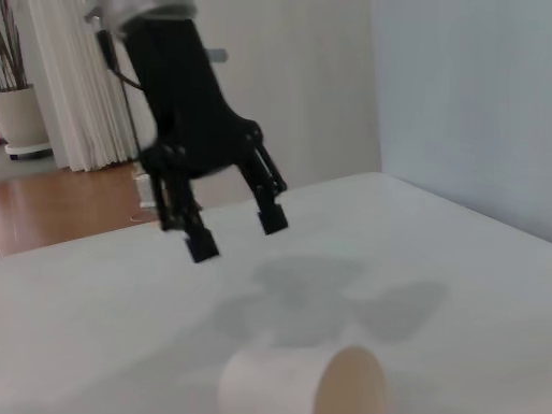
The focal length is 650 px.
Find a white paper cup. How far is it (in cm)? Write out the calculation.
Location: (287, 393)
Opposite edges: (221, 410), (386, 410)
Size in pixels = 386 - 221 = 165 px
True size: about 10.0 cm
Depth = focal length * true size / size in pixels = 650 * 10.0 / 165 = 39.4 cm
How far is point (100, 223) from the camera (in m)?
2.780
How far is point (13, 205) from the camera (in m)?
3.111
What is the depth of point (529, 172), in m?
0.651
